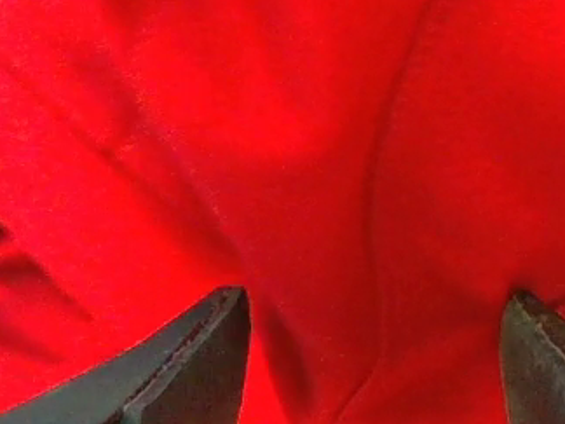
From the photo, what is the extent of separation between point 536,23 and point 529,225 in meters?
0.034

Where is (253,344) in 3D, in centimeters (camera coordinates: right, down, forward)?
(-0.6, 2.8, 16.4)

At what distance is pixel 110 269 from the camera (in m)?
0.167

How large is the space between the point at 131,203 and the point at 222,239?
0.068ft

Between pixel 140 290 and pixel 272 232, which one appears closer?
pixel 272 232

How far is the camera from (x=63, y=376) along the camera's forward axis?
182 millimetres

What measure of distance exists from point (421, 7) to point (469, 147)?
0.024 metres

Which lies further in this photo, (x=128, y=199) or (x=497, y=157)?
(x=128, y=199)

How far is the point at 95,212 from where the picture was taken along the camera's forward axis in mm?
163

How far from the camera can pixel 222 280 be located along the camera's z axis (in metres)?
0.162

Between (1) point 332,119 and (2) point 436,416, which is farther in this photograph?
(2) point 436,416

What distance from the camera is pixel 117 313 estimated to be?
172mm

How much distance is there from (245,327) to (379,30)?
0.207 feet

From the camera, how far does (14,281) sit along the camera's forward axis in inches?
7.53

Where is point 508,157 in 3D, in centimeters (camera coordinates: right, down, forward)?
(3.7, -0.9, 12.0)

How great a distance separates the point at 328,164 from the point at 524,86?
36 mm

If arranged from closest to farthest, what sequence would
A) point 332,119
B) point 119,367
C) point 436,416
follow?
point 119,367 < point 332,119 < point 436,416

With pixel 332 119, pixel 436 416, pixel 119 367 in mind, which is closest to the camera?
pixel 119 367

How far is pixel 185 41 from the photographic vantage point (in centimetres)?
13.1

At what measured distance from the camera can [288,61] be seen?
4.90 inches

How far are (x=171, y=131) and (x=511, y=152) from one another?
0.059 metres

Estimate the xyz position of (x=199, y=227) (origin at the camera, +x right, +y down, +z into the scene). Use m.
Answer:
(-0.016, 0.003, 0.159)

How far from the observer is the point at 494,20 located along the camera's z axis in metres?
0.110
